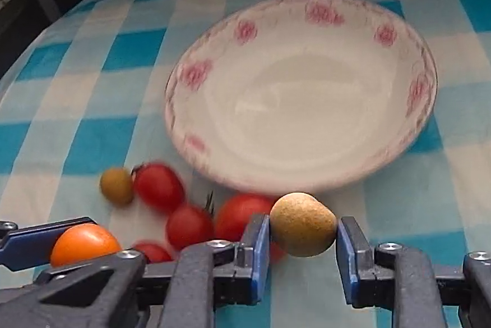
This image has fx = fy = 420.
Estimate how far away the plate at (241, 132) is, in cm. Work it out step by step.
Physical span ≈ 18.0 cm
Opposite edges: (164, 102), (437, 84)
Span in the image = sqrt((437 - 164)^2 + (102 - 84)^2) = 274 px
Depth = focal length * physical span / span in the image = 420 * 18.0 / 274 = 27.6 cm
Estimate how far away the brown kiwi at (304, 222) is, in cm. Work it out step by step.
Physical span ≈ 2.0 cm
Opposite edges: (280, 247), (323, 204)
Span in the image = sqrt((323 - 280)^2 + (247 - 204)^2) = 61 px
Depth = focal length * physical span / span in the image = 420 * 2.0 / 61 = 13.8 cm
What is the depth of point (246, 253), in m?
0.103
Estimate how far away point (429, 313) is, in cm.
6.7
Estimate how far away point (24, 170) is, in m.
0.288
